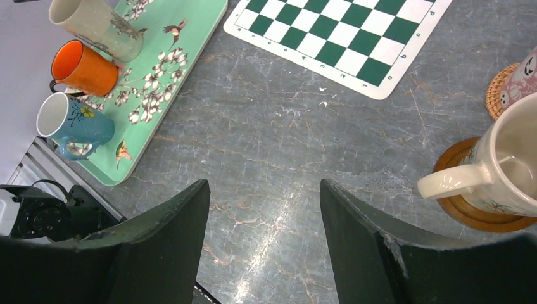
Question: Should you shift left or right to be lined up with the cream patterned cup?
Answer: It's right for the cream patterned cup.

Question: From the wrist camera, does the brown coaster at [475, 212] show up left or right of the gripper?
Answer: Should be right.

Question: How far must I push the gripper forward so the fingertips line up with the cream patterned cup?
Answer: Something like 3.8in.

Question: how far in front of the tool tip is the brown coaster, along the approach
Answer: The brown coaster is 2.4in ahead.

